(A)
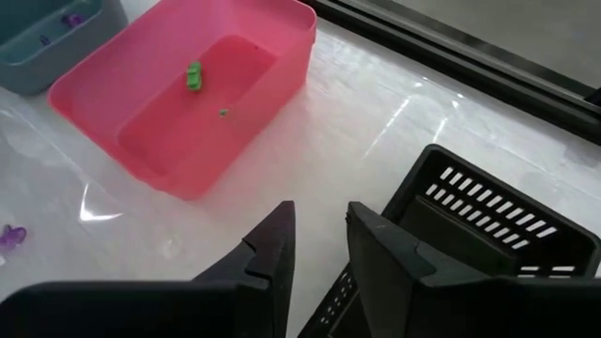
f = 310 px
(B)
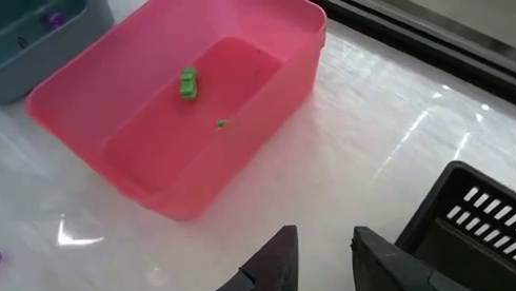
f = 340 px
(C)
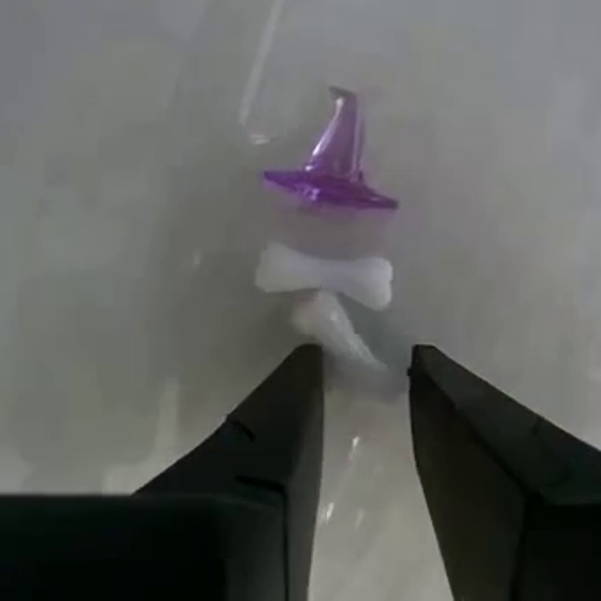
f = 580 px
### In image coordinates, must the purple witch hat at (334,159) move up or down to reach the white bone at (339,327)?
Down.

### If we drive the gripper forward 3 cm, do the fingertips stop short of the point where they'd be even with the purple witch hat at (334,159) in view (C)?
No.

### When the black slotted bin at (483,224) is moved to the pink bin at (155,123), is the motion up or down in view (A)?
Up.

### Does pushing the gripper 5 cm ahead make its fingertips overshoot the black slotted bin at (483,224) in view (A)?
No.

